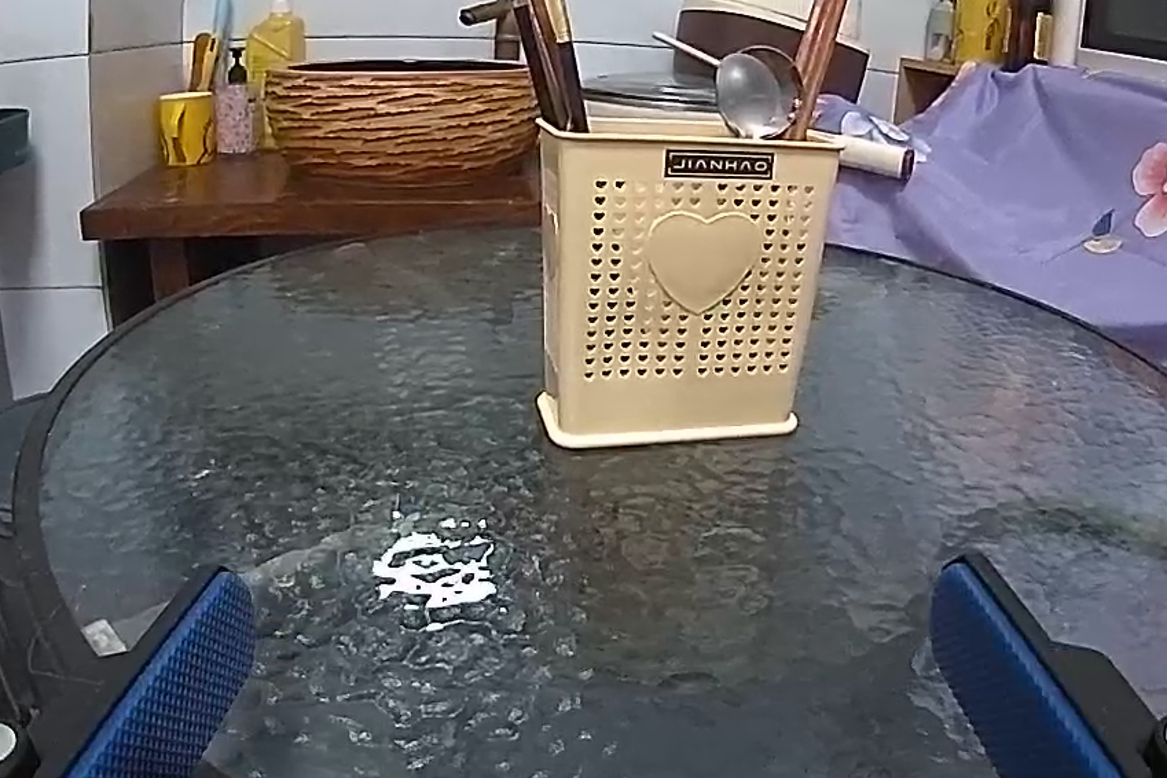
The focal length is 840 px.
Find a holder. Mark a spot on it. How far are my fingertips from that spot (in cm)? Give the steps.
Where the fingertips would meet: at (595, 544), depth ~ 13.1 cm
Holder: at (685, 285), depth ~ 40.3 cm
Ahead = object depth - fingertip depth = 40.3 - 13.1 = 27.2 cm
Right of the fingertips ~ 4.3 cm
Down from the fingertips ~ -5.4 cm
Distance = sqrt(ahead**2 + right**2 + down**2) = sqrt(27.2**2 + 4.3**2 + (-5.4)**2) = 28.1 cm
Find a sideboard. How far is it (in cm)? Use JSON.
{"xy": [268, 204], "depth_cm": 92.0}
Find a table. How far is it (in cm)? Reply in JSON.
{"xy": [458, 635], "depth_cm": 28.8}
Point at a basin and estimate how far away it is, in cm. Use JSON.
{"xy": [399, 114], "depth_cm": 94.2}
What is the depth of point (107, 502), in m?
0.34
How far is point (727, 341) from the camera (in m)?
0.42
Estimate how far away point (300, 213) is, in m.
0.93
